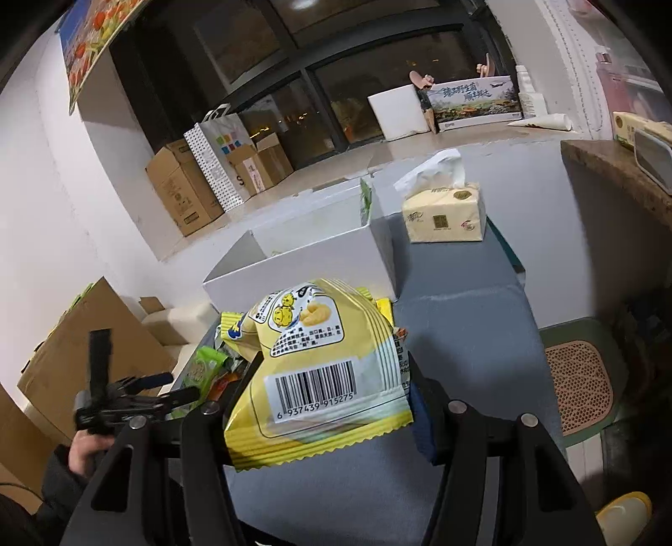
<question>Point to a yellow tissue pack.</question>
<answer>column 445, row 214</answer>
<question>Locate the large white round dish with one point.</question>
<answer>This image doesn't seem to have a large white round dish in it.</answer>
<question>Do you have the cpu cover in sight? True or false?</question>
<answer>false</answer>
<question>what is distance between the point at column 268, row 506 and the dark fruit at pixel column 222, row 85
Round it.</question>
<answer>I can't see the dark fruit here.</answer>
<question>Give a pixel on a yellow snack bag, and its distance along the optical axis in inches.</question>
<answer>column 318, row 366, 3 inches</answer>
